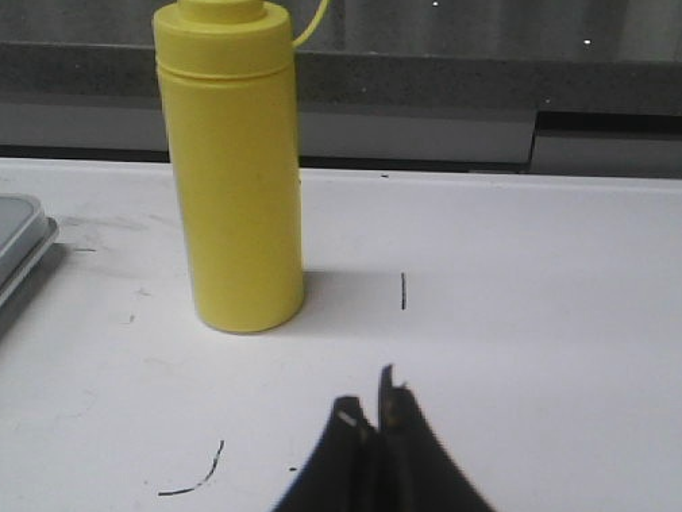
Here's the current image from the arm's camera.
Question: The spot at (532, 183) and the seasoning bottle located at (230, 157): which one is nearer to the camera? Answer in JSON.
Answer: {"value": "seasoning bottle located at (230, 157)"}

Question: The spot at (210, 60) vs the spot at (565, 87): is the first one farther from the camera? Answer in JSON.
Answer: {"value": false}

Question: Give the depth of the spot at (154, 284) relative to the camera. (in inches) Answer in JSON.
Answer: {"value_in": 16.1}

